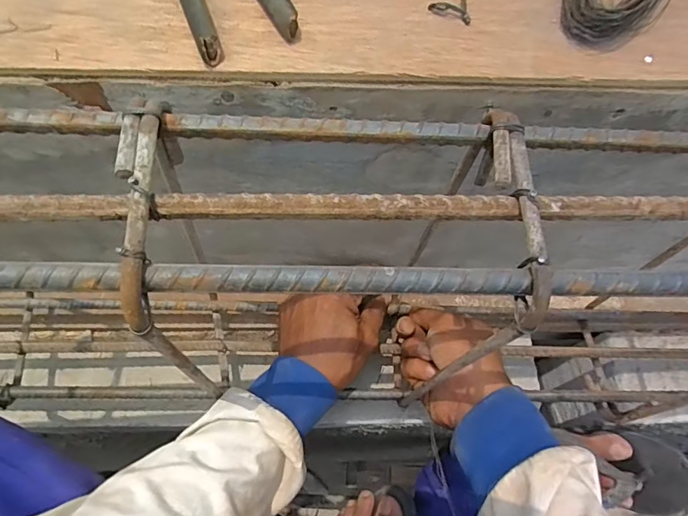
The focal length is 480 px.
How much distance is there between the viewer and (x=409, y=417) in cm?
50.0

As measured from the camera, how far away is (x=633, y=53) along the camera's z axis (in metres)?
0.300

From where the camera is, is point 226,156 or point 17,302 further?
point 17,302

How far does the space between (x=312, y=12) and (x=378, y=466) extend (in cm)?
149.6

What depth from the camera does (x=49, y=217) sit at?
0.198 metres

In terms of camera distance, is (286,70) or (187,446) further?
(187,446)

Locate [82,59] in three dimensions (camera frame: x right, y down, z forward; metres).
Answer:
(-0.148, -0.113, 0.262)

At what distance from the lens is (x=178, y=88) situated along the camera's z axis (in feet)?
0.895

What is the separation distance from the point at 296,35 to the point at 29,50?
152mm

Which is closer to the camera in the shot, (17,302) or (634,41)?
(634,41)

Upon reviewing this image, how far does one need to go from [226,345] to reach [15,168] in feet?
0.760

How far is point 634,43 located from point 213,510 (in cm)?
39.5

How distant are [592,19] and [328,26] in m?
0.154

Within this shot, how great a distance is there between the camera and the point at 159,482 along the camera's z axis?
0.296 m

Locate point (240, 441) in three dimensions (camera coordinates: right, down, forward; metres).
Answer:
(-0.075, 0.132, 0.338)

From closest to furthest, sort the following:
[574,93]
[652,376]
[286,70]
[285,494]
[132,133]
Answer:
[132,133] → [286,70] → [574,93] → [285,494] → [652,376]

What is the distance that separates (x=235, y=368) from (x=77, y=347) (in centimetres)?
15.3

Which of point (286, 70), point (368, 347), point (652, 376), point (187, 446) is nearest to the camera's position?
point (286, 70)

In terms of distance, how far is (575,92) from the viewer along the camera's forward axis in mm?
297

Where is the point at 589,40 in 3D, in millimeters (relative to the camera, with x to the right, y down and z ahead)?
(146, -130, 295)

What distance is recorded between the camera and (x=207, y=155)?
0.329 metres

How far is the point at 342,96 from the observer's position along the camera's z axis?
28.7cm

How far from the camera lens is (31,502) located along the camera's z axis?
29.2 centimetres
